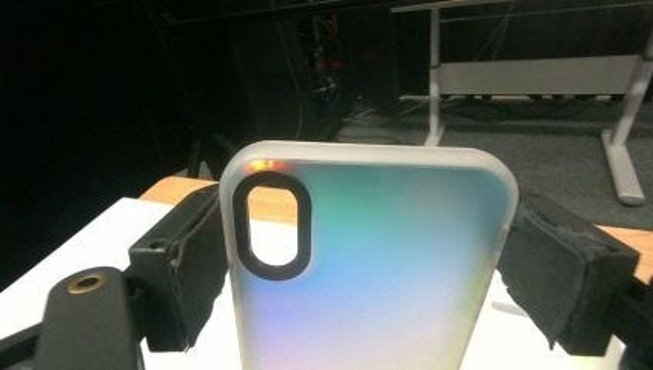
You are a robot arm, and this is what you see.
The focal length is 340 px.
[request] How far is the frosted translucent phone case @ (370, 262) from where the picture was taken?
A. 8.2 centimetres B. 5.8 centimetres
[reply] A
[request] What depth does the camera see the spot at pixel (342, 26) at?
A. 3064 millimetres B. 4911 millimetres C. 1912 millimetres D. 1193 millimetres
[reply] C
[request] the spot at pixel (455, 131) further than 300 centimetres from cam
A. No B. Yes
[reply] A
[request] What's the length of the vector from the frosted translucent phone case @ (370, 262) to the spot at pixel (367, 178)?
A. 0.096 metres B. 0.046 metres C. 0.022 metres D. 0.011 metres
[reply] C
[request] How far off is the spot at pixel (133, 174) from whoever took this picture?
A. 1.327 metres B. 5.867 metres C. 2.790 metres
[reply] A
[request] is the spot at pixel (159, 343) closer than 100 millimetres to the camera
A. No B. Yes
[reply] B
